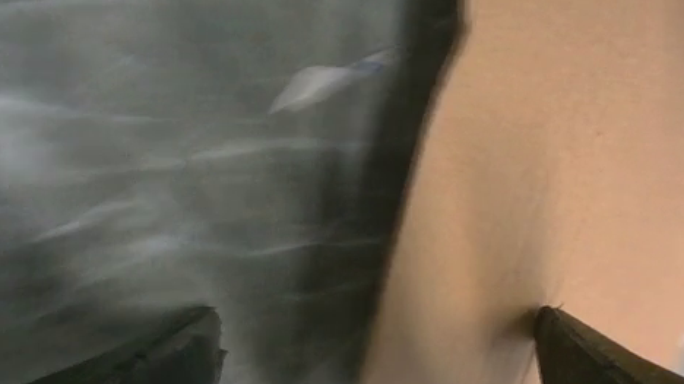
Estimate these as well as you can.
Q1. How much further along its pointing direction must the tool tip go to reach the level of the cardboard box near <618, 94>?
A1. The forward distance from the fingertips along the gripper's pointing direction to the cardboard box near <618, 94> is 35 mm.

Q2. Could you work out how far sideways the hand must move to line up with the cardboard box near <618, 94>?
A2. The left-right offset of the cardboard box near <618, 94> with respect to the end effector is 58 mm right.

